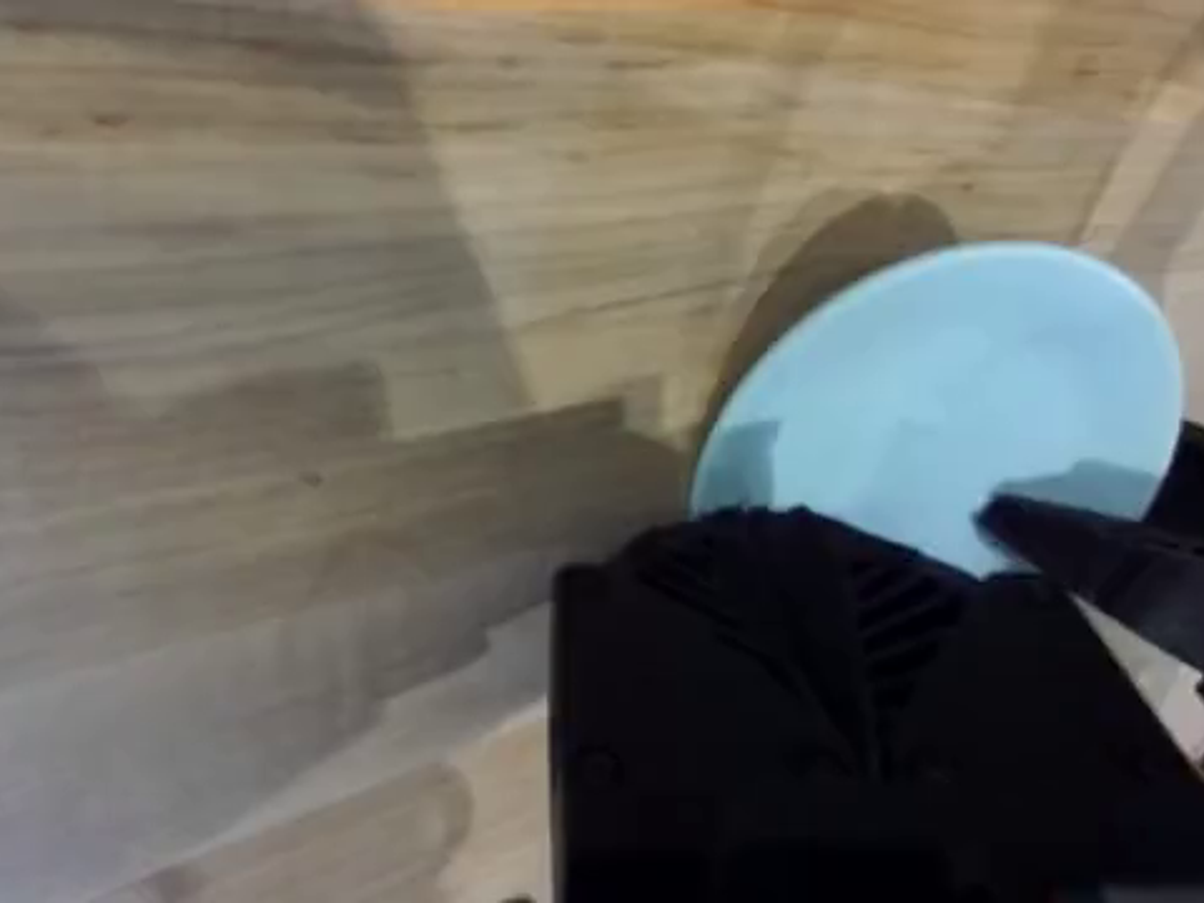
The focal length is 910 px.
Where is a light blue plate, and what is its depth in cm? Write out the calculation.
Position in the image: (974, 380)
Opposite edges: (765, 355), (1172, 445)
Size in the image = sqrt((1172 - 765)**2 + (445 - 355)**2) = 417 px
Physical size ~ 8.3 cm
Depth = focal length * physical size / size in the image = 910 * 8.3 / 417 = 18.1 cm
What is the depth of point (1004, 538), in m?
0.190
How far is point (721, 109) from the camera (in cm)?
16.2
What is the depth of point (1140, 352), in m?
0.167
